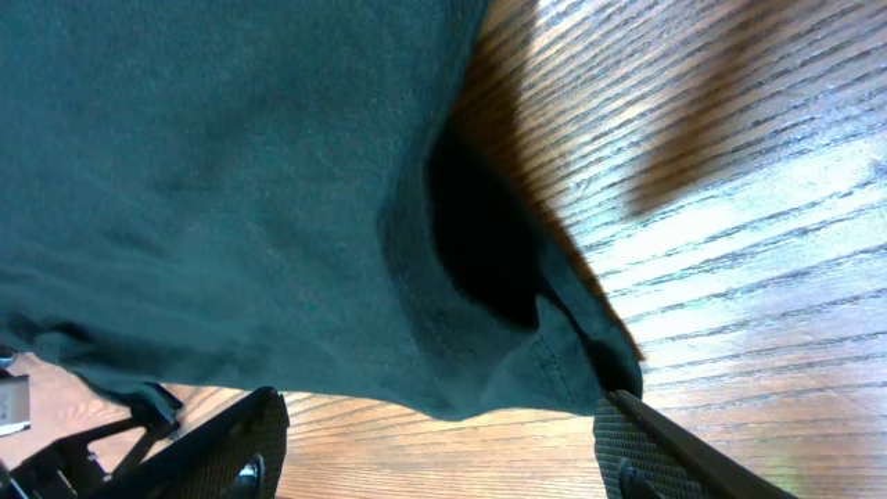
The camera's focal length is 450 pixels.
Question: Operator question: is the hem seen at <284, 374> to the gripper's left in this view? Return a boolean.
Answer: True

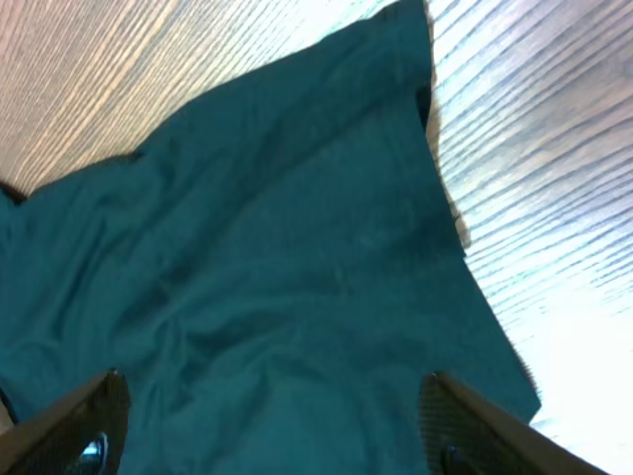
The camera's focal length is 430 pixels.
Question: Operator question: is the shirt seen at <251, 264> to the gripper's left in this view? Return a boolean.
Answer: True

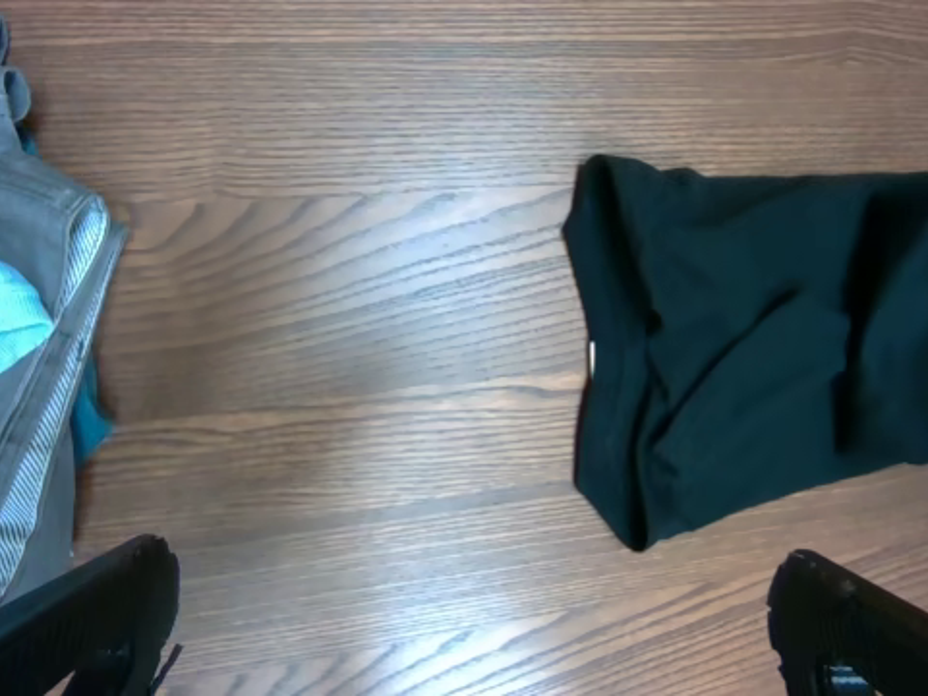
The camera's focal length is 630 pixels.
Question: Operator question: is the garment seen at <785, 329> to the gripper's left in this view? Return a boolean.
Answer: False

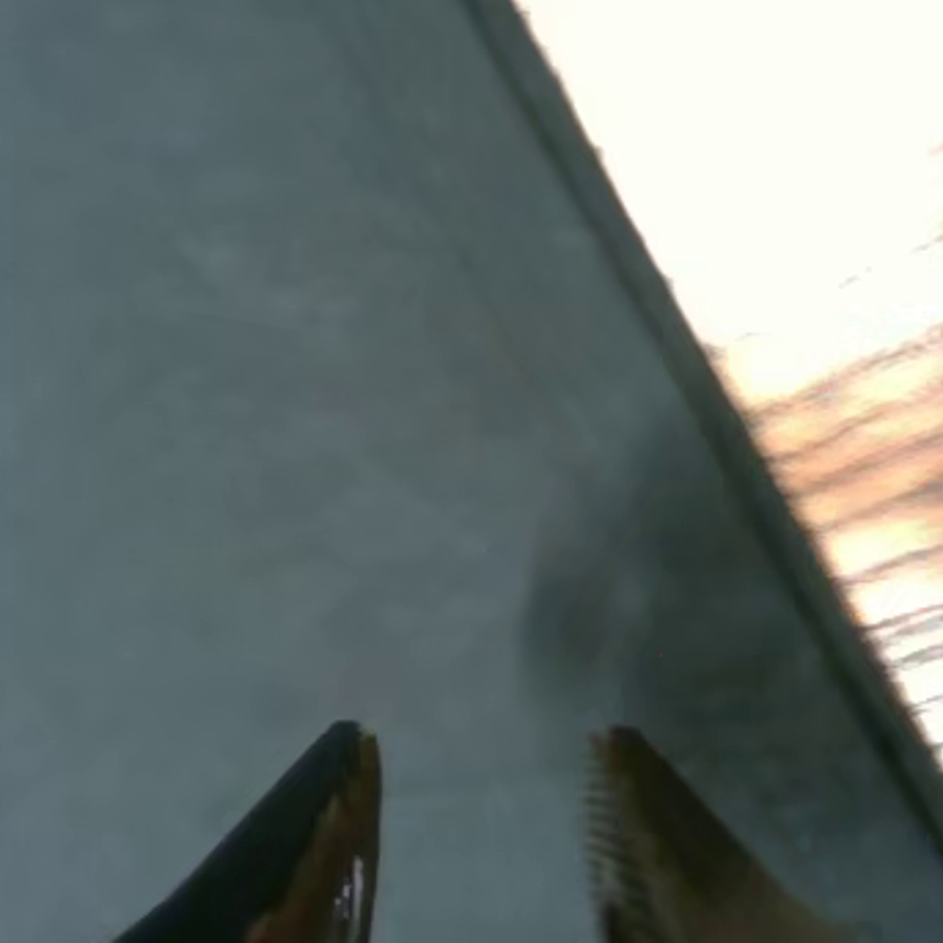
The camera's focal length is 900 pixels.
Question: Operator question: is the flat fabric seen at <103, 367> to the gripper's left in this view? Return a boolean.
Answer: True

